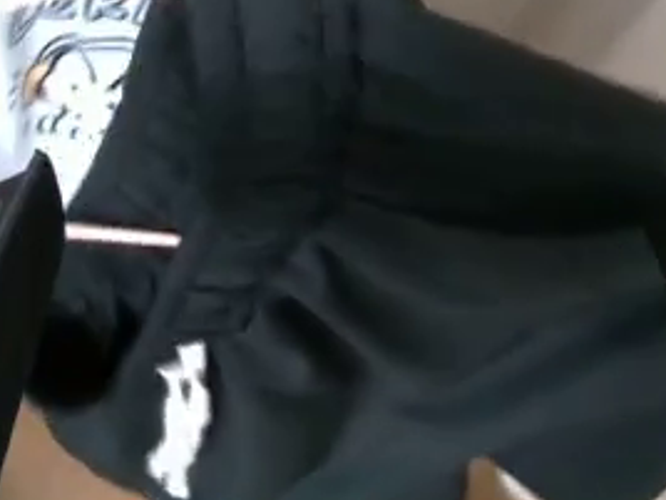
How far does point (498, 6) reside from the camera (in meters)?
0.855

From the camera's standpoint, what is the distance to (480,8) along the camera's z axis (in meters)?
0.871

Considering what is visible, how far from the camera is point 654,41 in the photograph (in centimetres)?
77.4

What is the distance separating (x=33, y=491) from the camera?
3.814 ft

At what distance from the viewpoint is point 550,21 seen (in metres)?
0.831

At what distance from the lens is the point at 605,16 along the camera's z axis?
78.6cm
